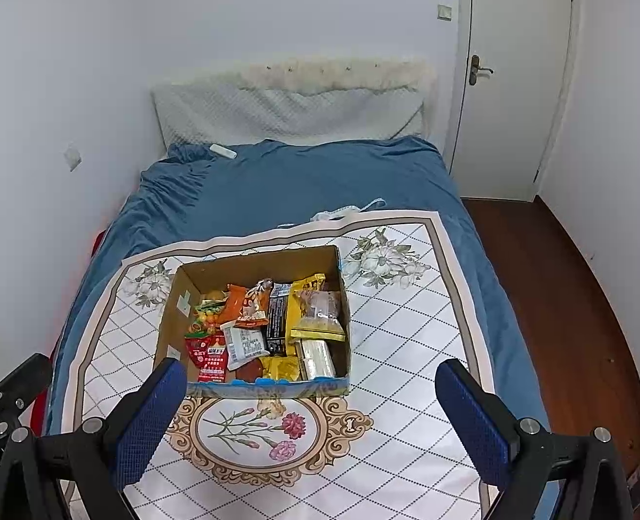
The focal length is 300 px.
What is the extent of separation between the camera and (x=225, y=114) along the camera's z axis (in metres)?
1.423

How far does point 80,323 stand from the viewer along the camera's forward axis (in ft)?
1.850

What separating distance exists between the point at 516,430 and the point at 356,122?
159.1cm

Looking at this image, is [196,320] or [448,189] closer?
[196,320]

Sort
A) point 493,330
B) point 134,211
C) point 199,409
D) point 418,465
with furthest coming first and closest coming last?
point 134,211, point 493,330, point 199,409, point 418,465

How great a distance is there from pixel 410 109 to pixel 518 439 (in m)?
1.619

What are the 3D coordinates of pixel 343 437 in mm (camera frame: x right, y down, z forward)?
(39, 286, 428)

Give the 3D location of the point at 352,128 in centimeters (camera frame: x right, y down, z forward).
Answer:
(17.1, -68.6, 147.3)

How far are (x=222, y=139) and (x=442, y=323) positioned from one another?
147.0 centimetres

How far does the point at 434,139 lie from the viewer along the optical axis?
1.594 meters

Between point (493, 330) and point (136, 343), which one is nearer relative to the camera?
point (136, 343)

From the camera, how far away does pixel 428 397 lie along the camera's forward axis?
17.00 inches

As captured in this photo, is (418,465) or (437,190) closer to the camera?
(418,465)

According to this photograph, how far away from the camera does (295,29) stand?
3.838ft

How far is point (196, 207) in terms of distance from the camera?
1.187m

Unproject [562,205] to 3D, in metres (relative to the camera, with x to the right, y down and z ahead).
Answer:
(1.689, -0.398, 1.583)

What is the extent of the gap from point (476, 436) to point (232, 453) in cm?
48.9

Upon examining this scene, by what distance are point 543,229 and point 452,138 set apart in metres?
0.926

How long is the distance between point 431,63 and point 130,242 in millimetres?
1667

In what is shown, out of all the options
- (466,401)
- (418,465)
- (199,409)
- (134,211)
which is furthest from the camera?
(134,211)

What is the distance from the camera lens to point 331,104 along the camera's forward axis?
4.575 ft

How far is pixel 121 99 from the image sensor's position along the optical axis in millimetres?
1068

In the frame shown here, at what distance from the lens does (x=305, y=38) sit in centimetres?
120.8
